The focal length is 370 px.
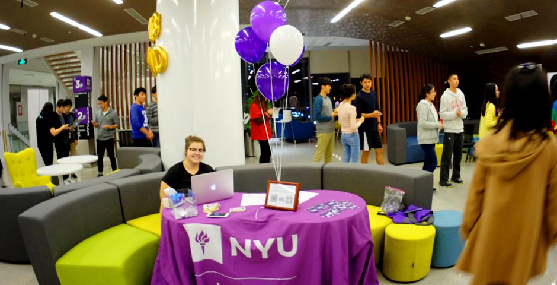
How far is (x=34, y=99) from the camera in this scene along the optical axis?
6.78 metres

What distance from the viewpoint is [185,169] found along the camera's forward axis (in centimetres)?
301

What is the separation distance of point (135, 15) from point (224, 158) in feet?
17.5

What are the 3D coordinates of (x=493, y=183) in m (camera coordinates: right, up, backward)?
(0.87, -0.17, -1.51)

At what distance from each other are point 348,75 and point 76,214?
38.1 feet

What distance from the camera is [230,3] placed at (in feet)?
13.1

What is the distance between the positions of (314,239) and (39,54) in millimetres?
12915

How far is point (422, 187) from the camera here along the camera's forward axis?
10.4 feet

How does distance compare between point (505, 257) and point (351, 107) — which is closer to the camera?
point (505, 257)

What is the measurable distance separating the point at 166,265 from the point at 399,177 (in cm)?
203

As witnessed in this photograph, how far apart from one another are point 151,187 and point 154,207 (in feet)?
0.64

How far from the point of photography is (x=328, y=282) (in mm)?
2338

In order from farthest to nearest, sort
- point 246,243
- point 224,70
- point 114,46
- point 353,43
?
point 353,43 → point 114,46 → point 224,70 → point 246,243

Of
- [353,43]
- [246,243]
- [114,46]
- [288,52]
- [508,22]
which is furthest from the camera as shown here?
[353,43]

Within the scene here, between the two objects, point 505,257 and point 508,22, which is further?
point 508,22

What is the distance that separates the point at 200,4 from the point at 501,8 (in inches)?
228

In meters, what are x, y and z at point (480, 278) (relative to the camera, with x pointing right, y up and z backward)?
(0.84, -0.56, -1.55)

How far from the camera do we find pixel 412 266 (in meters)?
2.71

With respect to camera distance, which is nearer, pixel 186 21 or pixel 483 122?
pixel 186 21

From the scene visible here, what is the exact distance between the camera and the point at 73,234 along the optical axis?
2678mm

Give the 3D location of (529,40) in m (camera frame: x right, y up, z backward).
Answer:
(5.69, 2.32, -8.46)

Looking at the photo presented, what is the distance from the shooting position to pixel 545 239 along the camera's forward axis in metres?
1.54

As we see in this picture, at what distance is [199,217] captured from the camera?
7.94ft
